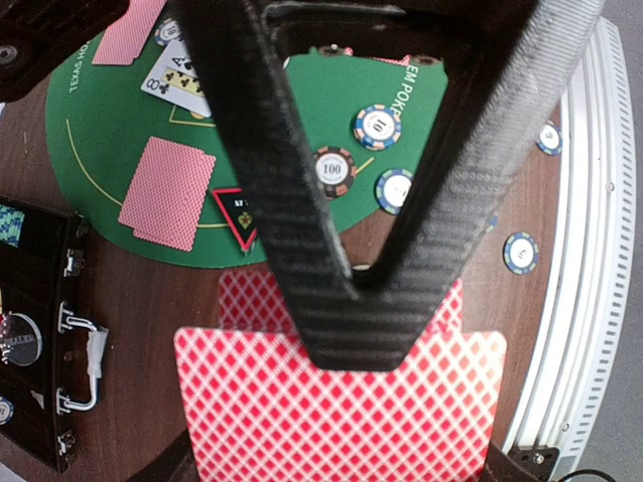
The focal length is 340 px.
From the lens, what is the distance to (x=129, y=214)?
0.939 ft

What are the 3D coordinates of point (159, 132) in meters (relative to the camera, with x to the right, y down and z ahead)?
(-0.157, -0.106, 0.293)

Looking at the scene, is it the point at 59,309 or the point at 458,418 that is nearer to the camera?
the point at 458,418

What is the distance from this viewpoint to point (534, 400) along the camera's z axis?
274 mm

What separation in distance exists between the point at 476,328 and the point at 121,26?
50.8 cm

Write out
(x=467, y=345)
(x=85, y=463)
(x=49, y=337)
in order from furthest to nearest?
1. (x=85, y=463)
2. (x=49, y=337)
3. (x=467, y=345)

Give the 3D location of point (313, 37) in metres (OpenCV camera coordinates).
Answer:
(-0.002, -0.039, 0.057)

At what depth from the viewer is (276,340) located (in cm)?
6.8

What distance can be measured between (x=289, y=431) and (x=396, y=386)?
26 millimetres

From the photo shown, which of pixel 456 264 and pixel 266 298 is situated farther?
pixel 266 298

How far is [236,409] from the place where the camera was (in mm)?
68

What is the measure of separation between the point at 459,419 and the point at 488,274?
251mm

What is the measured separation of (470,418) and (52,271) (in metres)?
0.35

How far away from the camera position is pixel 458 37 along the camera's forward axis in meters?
0.05

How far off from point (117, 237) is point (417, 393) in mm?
311

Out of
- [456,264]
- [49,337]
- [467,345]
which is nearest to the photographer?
[456,264]

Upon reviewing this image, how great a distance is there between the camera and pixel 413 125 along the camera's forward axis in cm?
29.1

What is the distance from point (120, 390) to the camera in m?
0.28

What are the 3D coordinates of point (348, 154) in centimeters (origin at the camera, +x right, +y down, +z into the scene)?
(2.2, -7.2, 27.6)

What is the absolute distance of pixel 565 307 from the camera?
0.28 metres

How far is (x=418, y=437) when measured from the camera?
0.07 m

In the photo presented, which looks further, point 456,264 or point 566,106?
point 566,106

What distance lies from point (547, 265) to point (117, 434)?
48.0 cm
